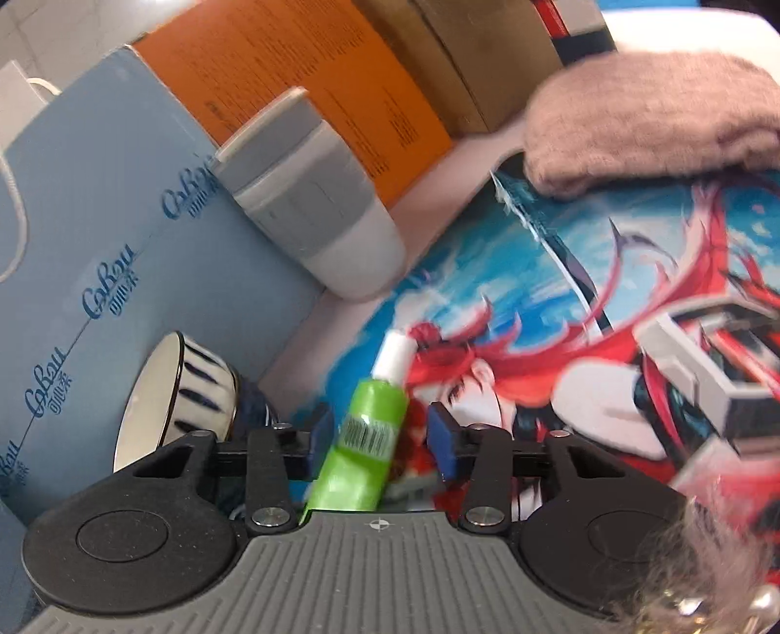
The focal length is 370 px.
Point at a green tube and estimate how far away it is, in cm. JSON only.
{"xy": [353, 476], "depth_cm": 14.7}
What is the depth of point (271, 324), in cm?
28.5
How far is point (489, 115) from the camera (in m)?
0.323
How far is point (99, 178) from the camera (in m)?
0.178
